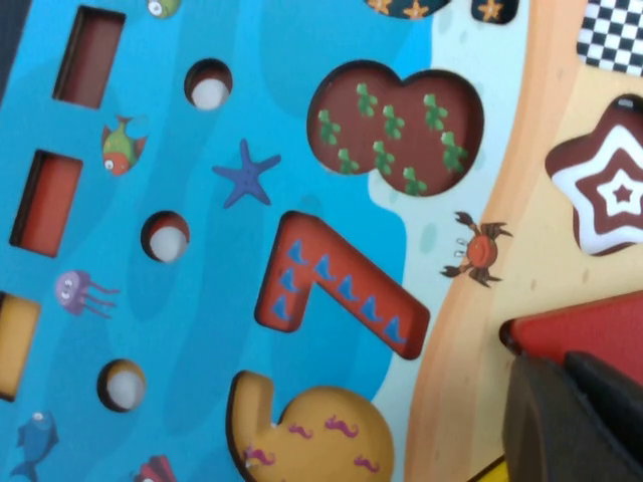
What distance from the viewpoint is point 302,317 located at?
13.7cm

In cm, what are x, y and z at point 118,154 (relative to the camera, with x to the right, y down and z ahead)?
(-4.9, -2.2, 14.8)

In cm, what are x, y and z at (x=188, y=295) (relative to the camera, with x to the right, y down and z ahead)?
(-3.1, 1.2, 14.1)

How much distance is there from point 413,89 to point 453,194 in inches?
1.03

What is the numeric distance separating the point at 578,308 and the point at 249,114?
83 millimetres

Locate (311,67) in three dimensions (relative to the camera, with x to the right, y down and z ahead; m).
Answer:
(-0.003, -0.041, 0.141)

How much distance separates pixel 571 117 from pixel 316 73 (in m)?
0.056

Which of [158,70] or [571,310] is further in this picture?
[158,70]

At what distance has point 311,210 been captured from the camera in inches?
5.41

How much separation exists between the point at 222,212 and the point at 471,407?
0.070 m

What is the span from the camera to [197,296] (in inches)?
5.55

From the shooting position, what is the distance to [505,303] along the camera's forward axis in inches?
5.04

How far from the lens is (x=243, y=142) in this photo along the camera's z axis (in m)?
0.142

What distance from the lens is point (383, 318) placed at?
13.4 centimetres

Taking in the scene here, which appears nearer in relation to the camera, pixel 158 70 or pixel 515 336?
pixel 515 336

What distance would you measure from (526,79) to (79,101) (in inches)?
4.19

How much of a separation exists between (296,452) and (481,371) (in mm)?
44

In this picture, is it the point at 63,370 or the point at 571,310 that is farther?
the point at 63,370

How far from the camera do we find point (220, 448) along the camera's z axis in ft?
0.449

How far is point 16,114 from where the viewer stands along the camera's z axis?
0.154 m

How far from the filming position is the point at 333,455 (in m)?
0.135
